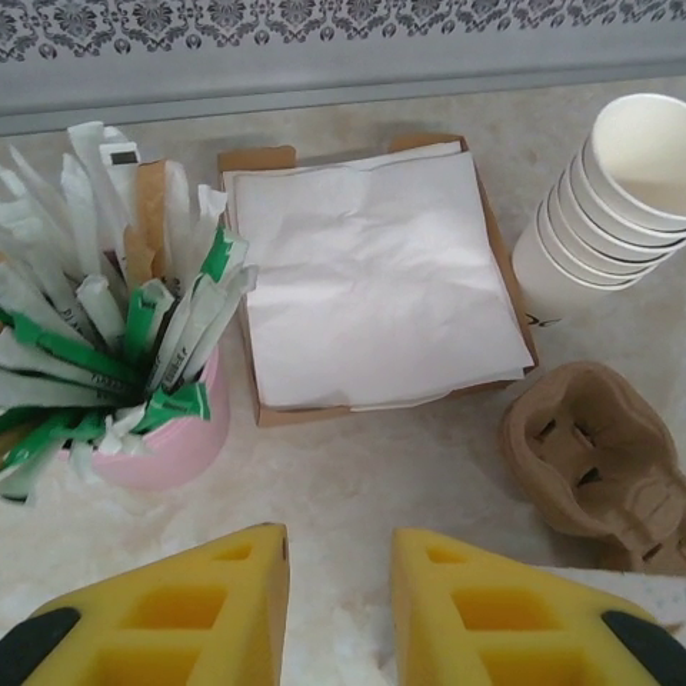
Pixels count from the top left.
If an object sitting exactly at the photo's centre swapped places with the cup, which way would that object move, left or right?
(A) left (B) right
(B)
If the cup were pushed to the left in the image, would it end up nearer the photo's centre?
(A) yes (B) no
(A)
